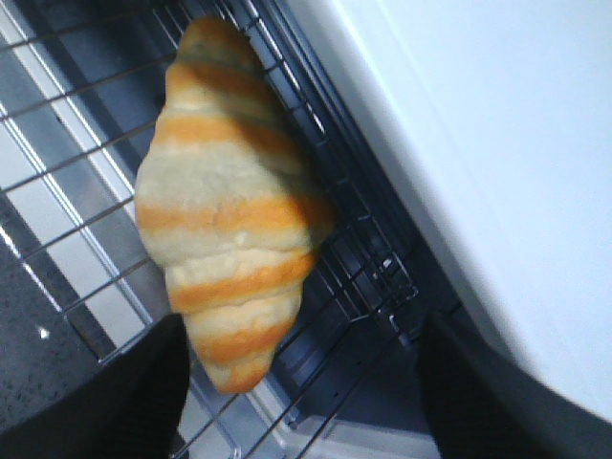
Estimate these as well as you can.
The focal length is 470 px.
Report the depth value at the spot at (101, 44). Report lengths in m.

0.229 m.

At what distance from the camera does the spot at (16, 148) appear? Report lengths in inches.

7.8 in.

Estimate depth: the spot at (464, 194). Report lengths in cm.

10.8 cm.

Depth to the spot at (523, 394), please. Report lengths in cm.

7.7 cm.

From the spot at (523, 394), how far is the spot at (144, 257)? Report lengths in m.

0.183 m.

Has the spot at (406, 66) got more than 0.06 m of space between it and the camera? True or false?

True.

